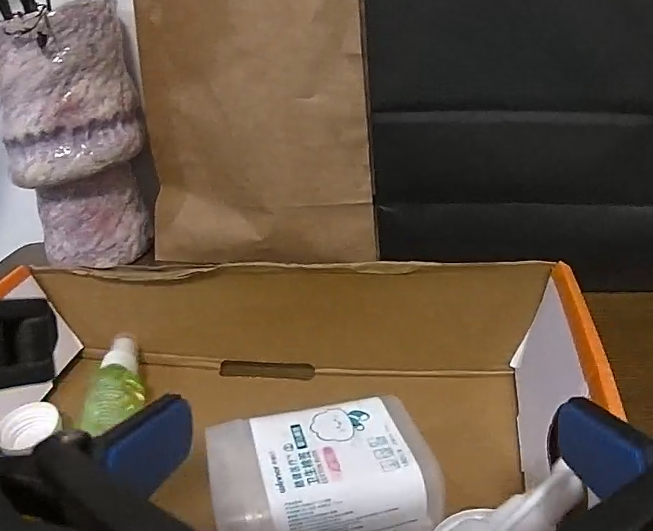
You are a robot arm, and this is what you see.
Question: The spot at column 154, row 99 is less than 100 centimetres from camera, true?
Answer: Yep.

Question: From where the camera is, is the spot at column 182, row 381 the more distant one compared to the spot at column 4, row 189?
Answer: Nope.

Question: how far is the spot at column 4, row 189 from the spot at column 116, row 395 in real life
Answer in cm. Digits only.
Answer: 47.6

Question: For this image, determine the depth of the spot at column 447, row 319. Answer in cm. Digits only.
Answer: 28.9

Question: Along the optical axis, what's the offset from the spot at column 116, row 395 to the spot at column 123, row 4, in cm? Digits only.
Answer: 20.3

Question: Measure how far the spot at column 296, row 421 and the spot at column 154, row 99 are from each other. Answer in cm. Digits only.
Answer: 35.0

